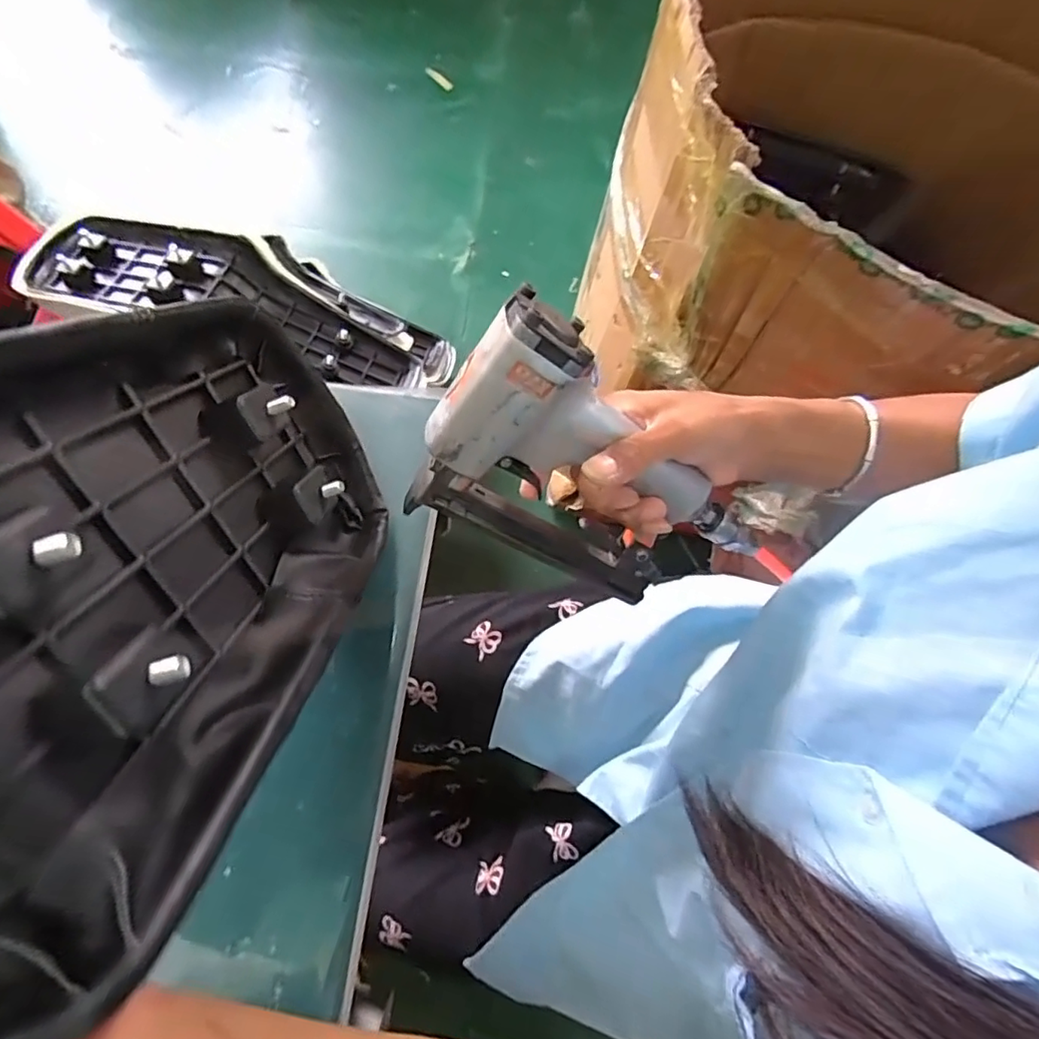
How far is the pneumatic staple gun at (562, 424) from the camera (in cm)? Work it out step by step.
Opposite edges: (466, 357), (732, 538)
Actual size ≈ 18.8 cm
Apparent size = √((732 − 466)² + (538 − 357)²) = 322 px
Focal length ≈ 570 px
Depth = focal length × actual size ÷ apparent size = 570 × 18.8 ÷ 322 = 33.3 cm
